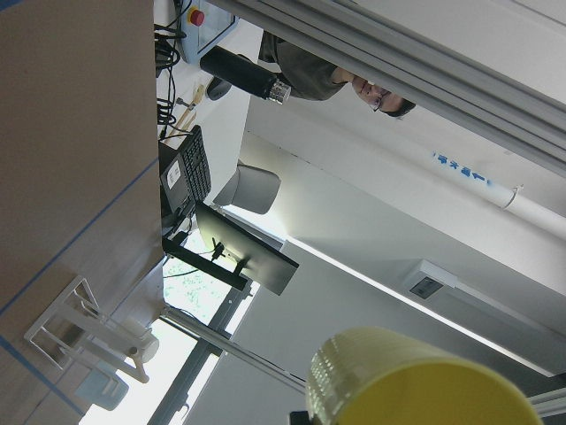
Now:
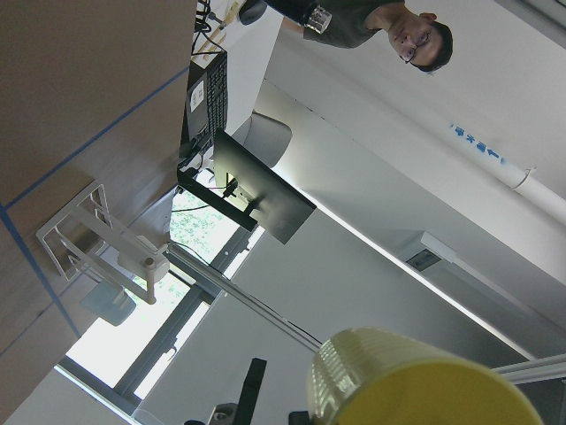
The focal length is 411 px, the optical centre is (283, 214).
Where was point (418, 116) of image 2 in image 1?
[400, 149]
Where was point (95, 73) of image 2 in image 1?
[64, 189]
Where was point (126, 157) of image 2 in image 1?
[106, 247]
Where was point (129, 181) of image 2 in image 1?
[113, 267]
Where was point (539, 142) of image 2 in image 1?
[522, 160]
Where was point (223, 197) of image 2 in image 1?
[212, 259]
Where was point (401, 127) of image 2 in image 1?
[385, 161]
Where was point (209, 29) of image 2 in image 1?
[174, 121]
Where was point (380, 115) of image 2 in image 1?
[363, 152]
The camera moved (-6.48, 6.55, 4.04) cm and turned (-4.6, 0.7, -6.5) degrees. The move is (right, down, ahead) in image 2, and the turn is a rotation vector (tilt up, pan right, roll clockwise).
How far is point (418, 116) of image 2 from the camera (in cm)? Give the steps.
Same point in image 1: (400, 149)
Lens distortion: small
Without the rotation = (400, 149) rotated by (4.6, -0.7, 6.5) degrees = (405, 129)
Shift in x = 405 − 418 = -13 px
Pixels from centre = 405 − 283 = 122 px
Depth = (focal length × move right − pixels from centre × move ahead) / shift = (411 × (-6.48) − 122 × 4.04) / (-13) = (-2663.28 − 492.88) / (-13) = -3156.16 / (-13) = 242.8 cm
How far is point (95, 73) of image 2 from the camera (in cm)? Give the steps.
Same point in image 1: (64, 189)
Lens distortion: small
Without the rotation = (64, 189) rotated by (4.6, -0.7, 6.5) degrees = (61, 130)
Shift in y = 130 − 73 = 57 px
Pixels from centre = 130 − 214 = -84 px
Depth = (focal length × move down − pixels from centre × move ahead) / shift = (411 × 6.55 − (-84) × 4.04) / 57 = (2692.05 − (-339.36)) / 57 = 3031.41 / 57 = 53.2 cm
